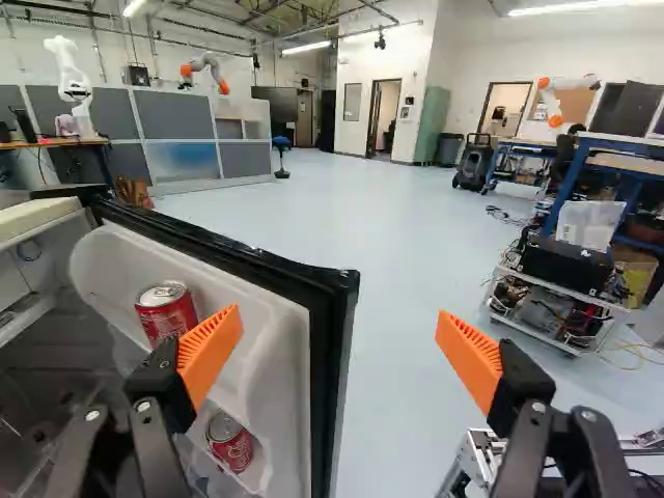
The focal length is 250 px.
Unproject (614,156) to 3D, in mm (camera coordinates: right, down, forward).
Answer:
(1782, -682, 1566)

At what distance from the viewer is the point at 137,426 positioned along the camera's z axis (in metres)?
0.09

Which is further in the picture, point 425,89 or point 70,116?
point 425,89

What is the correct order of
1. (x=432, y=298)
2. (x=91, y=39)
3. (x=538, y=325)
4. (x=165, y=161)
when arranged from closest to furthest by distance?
1. (x=538, y=325)
2. (x=432, y=298)
3. (x=165, y=161)
4. (x=91, y=39)

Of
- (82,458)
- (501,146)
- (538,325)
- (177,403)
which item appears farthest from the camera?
(501,146)

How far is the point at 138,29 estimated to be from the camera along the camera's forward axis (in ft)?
17.73

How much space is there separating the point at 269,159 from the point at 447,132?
475.3cm

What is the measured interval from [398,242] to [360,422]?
1.70 m

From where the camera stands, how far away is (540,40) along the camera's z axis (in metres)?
4.73

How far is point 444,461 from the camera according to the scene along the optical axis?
797 mm

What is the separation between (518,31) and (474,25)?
91.8cm

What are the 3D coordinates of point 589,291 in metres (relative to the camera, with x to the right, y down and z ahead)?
(1.069, 0.134, 1.054)

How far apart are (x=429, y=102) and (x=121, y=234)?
23.335 feet

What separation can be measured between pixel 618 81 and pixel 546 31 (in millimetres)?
1650

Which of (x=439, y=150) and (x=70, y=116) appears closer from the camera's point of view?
(x=70, y=116)

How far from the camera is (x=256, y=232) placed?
2359 mm

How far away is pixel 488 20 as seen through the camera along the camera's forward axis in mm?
5084

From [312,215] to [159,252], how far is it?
104.38 inches

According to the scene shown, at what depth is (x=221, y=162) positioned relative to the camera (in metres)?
3.67

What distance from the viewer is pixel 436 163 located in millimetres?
6759

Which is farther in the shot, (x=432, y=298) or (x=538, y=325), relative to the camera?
(x=432, y=298)

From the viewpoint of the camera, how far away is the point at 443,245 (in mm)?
2330

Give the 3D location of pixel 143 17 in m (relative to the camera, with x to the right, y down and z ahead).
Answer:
(-4.558, -5.564, 5.371)
